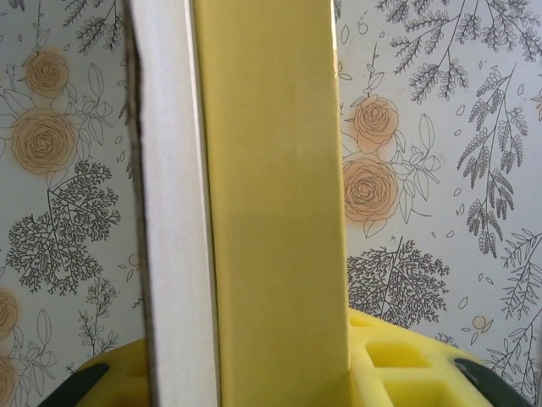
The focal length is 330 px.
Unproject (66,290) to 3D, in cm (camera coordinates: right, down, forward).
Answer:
(-12.4, 5.1, 19.5)

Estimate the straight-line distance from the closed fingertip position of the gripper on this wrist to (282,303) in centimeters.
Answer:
3.9

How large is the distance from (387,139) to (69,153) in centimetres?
19.0

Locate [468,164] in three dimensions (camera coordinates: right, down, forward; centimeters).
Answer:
(11.3, -2.3, 19.0)

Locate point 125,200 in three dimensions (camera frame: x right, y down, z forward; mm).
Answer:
(-88, -2, 195)

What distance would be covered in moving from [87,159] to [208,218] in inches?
6.91

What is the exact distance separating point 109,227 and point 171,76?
0.17 m

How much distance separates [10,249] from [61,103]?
0.09 meters

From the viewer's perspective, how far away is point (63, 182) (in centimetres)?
19.7

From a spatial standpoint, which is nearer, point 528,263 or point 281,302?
point 281,302

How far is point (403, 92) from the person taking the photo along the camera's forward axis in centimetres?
19.3

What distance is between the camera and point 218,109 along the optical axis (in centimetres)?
5.5

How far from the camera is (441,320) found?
0.619 ft

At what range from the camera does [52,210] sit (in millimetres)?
197

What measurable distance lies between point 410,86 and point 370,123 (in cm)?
3.2

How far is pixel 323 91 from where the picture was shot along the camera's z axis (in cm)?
5.8

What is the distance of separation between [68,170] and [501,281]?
26.3cm

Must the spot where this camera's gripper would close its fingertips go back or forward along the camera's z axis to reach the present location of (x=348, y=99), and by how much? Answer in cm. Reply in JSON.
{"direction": "forward", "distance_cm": 10.0}

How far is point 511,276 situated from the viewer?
0.19m

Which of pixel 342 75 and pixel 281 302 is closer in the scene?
pixel 281 302

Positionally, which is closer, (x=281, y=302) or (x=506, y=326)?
(x=281, y=302)

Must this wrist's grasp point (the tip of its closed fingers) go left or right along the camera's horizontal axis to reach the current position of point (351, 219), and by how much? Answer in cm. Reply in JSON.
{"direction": "right", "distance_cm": 4.3}

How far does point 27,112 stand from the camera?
0.20 metres

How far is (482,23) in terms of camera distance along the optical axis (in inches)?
7.57

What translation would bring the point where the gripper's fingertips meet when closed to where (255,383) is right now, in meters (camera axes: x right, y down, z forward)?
(-0.005, -0.003, -0.036)
